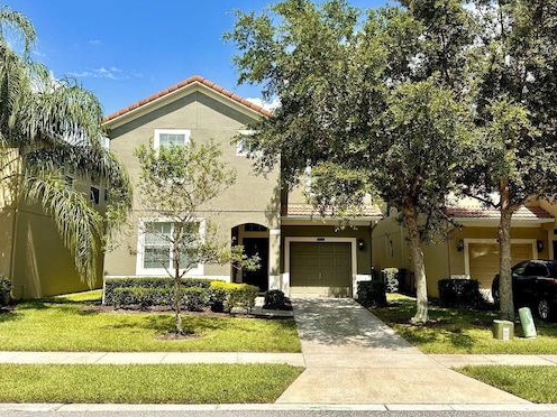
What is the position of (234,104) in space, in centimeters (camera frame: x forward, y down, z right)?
(1670, -375, -161)

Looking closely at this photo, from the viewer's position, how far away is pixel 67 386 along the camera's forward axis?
6.64 m

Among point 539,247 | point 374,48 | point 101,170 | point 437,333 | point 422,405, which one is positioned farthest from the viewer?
point 539,247

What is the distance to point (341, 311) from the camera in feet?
49.1

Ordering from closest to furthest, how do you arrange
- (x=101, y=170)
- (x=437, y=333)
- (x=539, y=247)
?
(x=437, y=333) < (x=101, y=170) < (x=539, y=247)

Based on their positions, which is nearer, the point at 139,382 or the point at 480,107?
the point at 139,382

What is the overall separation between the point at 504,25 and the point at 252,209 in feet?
30.6

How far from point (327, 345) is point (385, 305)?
6.38 metres

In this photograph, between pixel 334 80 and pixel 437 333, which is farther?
pixel 437 333

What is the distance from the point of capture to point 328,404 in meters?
6.32

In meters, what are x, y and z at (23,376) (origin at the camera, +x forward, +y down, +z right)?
(7.17, 2.58, -3.94)

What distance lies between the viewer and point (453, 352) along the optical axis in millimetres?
9601

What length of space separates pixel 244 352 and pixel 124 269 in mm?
7999

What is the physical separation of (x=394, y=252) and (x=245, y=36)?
1570 centimetres

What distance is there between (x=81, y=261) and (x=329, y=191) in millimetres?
7781

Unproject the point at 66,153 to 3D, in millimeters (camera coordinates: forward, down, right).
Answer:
(14684, -1776, -6755)

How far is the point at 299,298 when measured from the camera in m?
18.1

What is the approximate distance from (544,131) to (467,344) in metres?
5.05

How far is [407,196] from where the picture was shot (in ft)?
39.3

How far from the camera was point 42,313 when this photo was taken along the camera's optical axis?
13.4 meters

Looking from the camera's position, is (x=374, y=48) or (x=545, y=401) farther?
(x=374, y=48)

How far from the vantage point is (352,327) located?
39.9 feet

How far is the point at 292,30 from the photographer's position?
9757 mm
